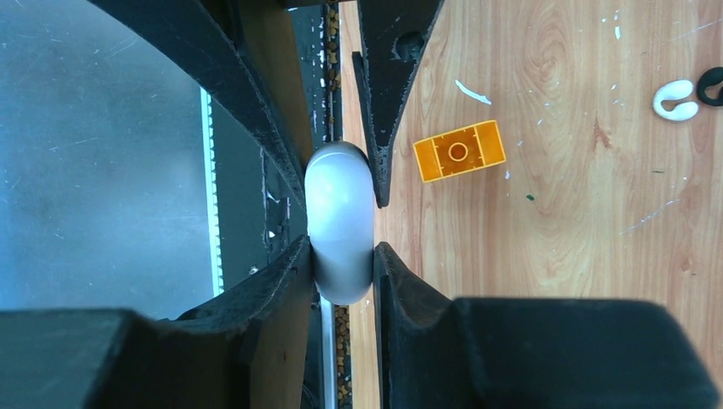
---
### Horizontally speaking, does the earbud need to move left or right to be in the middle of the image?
left

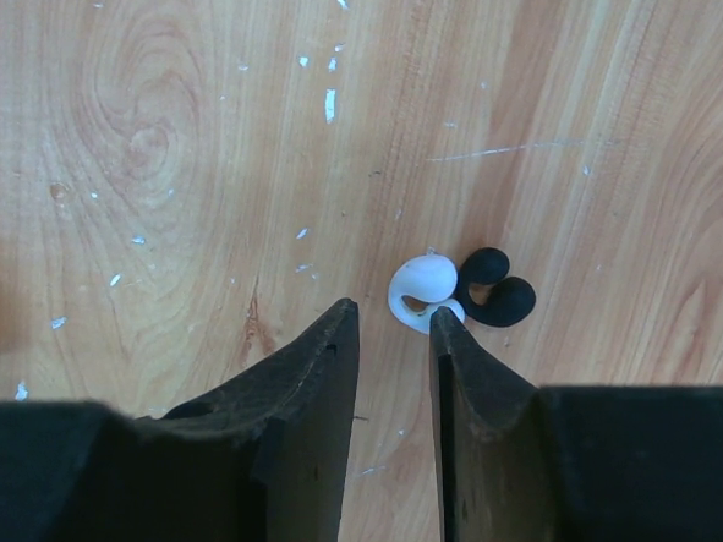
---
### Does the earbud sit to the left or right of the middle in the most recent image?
right

